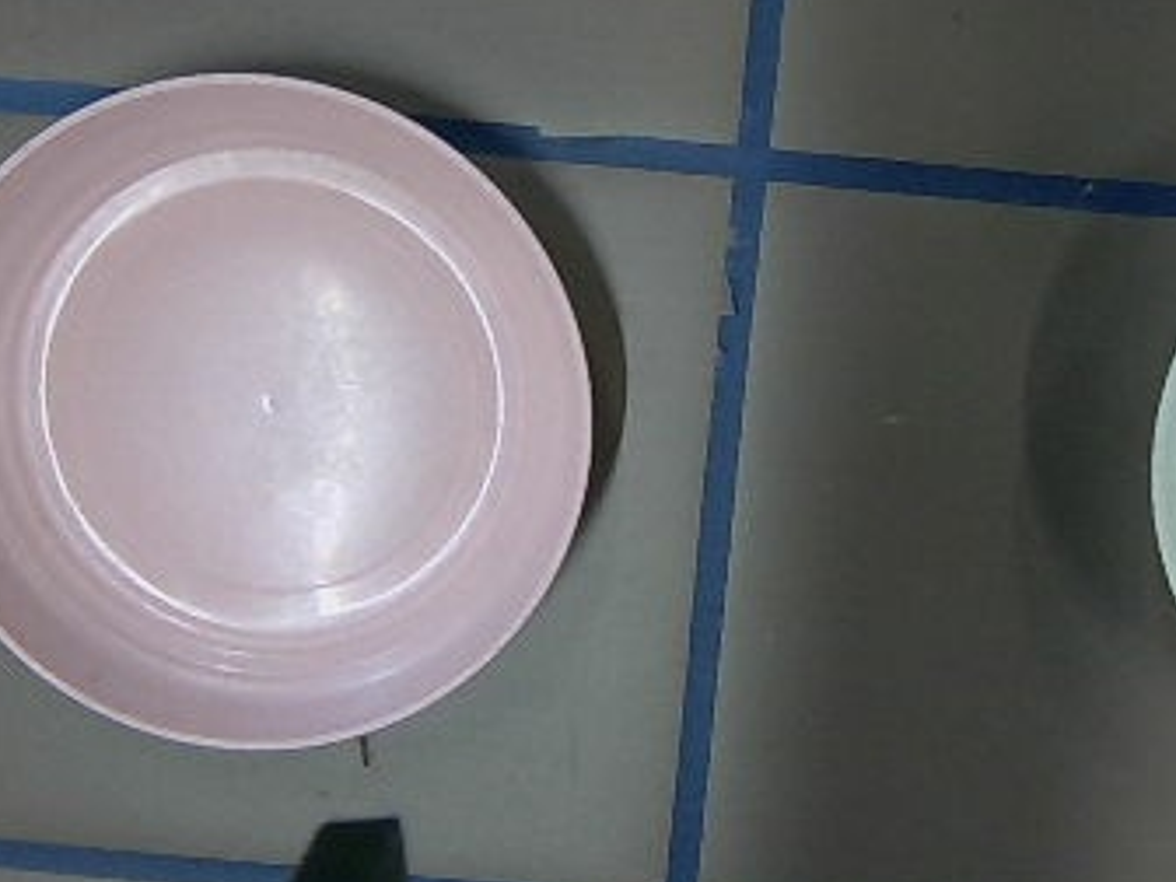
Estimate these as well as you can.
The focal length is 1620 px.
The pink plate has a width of 20.2 cm.
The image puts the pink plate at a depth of 50.0 cm.
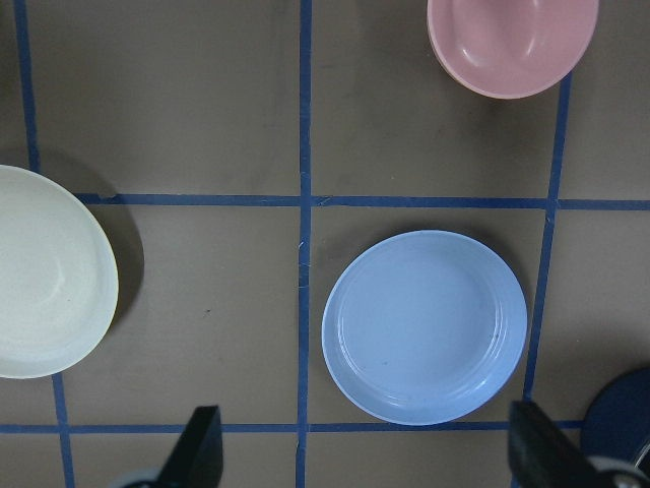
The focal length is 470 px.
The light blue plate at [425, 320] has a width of 19.9 cm.
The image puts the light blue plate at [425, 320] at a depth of 47.6 cm.
